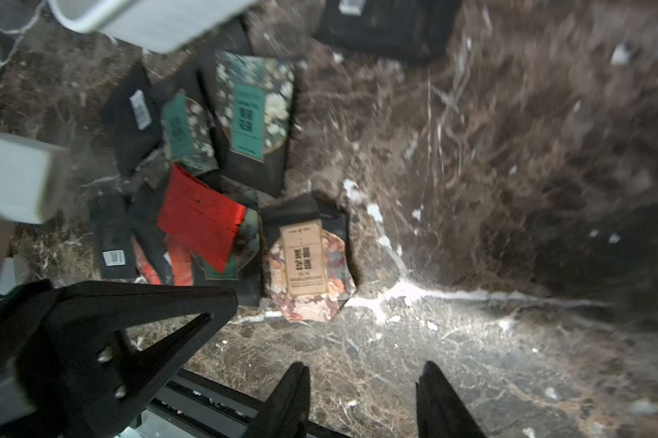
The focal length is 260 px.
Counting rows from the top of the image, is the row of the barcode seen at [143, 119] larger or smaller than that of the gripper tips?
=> Smaller.
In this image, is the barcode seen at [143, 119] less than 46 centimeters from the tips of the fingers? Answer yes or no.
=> Yes.
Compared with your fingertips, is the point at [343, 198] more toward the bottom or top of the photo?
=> Top.
